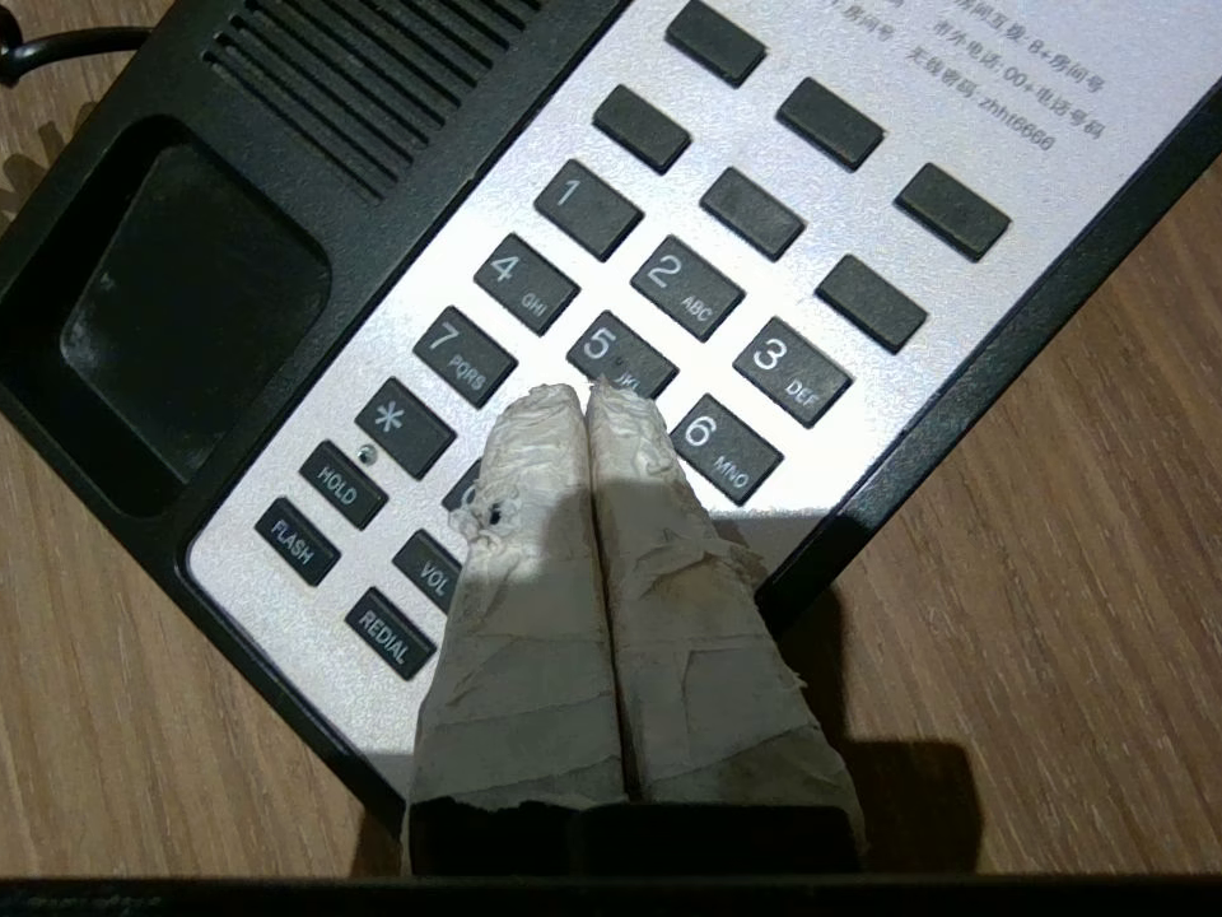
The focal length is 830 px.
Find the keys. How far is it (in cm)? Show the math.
Location: (629, 350)
Edge pixels: (585, 333), (657, 392)
Apparent size = √((657 - 585)² + (392 - 333)²) = 93 px
Actual size ≈ 1.4 cm
Depth = focal length × actual size / apparent size = 830 × 1.4 / 93 = 12.5 cm
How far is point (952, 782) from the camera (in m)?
0.151
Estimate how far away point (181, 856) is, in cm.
16.8
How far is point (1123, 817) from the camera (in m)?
0.146
